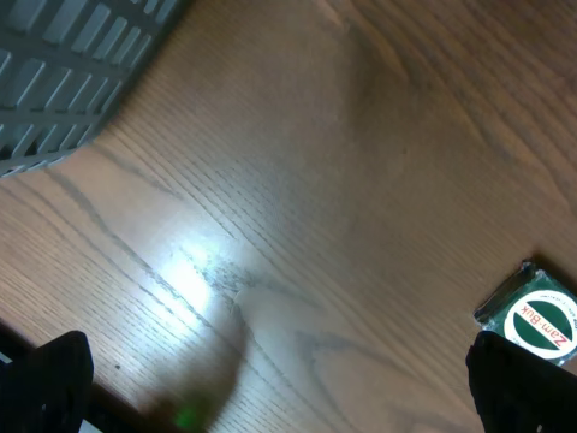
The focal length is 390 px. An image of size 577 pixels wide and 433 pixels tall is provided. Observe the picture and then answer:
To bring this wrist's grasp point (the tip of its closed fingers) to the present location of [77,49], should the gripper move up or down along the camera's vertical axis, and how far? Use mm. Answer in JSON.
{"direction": "up", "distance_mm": 118}

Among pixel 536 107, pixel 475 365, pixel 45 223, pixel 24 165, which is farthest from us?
pixel 45 223

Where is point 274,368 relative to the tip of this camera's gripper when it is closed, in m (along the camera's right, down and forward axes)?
(-0.008, 0.100, 0.248)

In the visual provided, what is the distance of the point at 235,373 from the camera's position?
0.35 meters

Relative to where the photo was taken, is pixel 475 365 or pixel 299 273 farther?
pixel 299 273

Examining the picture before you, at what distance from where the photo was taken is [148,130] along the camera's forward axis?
12.30 inches

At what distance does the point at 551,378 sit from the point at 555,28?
0.31m

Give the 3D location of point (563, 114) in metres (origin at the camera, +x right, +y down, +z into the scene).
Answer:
(0.205, -0.076, 0.296)

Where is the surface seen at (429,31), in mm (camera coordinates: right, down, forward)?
(104, -136, 290)

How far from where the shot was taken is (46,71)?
18.3 cm

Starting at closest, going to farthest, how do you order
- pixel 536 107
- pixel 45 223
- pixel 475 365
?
pixel 475 365 → pixel 536 107 → pixel 45 223

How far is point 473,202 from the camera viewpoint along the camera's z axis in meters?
0.31

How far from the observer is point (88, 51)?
0.20m

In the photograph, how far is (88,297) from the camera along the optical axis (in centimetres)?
34.1

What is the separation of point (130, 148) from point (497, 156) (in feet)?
0.95

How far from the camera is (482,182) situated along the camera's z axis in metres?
0.31

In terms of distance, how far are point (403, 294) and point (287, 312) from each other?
0.319ft

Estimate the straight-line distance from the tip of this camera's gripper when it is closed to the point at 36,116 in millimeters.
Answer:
189

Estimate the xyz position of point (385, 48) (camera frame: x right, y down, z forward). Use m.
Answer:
(0.072, -0.125, 0.294)

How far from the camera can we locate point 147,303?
339mm

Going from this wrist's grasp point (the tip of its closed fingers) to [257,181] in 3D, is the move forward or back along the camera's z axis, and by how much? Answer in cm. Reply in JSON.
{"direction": "forward", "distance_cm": 22.0}

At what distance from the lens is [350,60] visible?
296mm

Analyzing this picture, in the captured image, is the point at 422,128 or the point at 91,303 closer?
the point at 422,128

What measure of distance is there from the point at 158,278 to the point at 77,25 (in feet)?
0.70

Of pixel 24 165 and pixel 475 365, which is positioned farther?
pixel 24 165

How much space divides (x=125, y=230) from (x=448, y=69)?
288 mm

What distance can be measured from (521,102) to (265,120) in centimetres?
19.3
